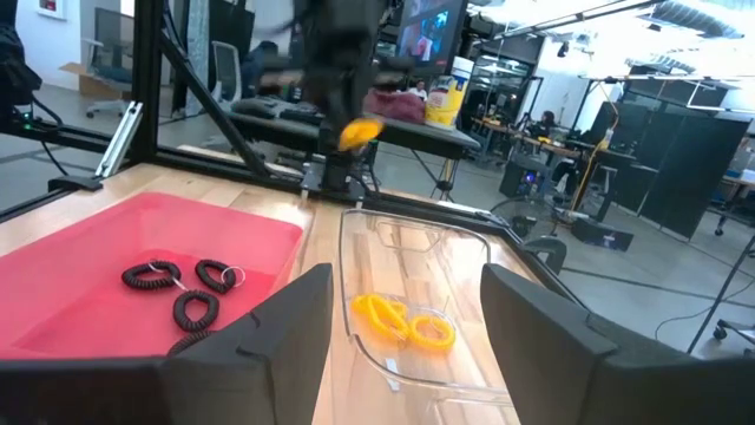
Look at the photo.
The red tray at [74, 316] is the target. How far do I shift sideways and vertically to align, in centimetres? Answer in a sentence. For the TCP to aim directly at the red tray, the required in-plane correction is 26.3 cm left and 13.5 cm down.
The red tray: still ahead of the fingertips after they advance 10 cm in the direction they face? yes
